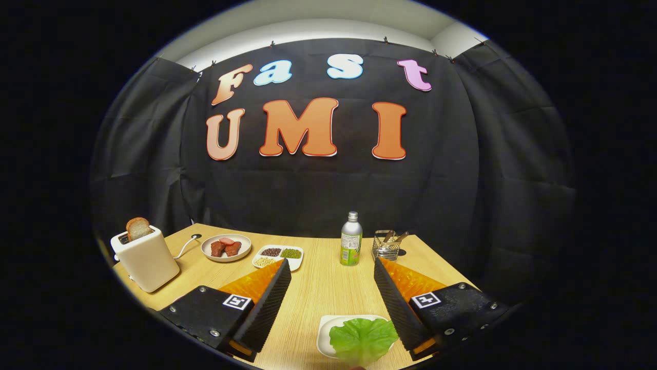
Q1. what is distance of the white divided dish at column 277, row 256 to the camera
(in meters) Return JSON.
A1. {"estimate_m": 0.500}

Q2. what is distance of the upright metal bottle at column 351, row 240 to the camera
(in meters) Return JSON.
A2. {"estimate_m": 0.477}

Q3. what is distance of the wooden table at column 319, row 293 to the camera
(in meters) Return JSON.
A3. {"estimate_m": 0.351}

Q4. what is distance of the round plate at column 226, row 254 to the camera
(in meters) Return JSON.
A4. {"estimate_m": 0.463}

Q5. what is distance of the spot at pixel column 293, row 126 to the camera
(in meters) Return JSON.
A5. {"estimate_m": 0.742}

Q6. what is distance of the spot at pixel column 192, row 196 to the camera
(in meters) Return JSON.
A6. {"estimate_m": 0.850}

